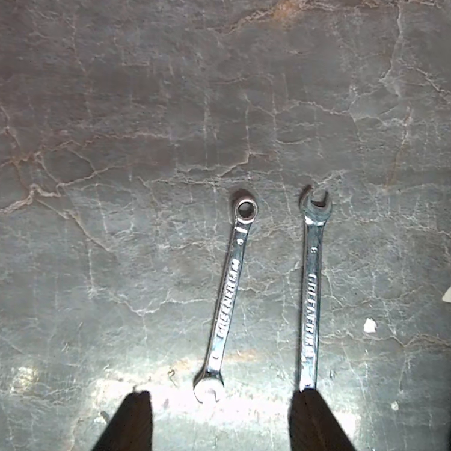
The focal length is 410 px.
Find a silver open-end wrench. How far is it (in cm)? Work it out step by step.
Location: (207, 382)
Edge pixels: (206, 401), (244, 193)
Size in the image = √((244 − 206)² + (401 − 193)²) = 211 px
True size ≈ 10.1 cm
Depth = focal length × true size / size in the image = 410 × 10.1 / 211 = 19.6 cm
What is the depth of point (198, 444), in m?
0.21
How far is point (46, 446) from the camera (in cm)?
19.8
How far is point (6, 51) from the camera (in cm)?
19.5
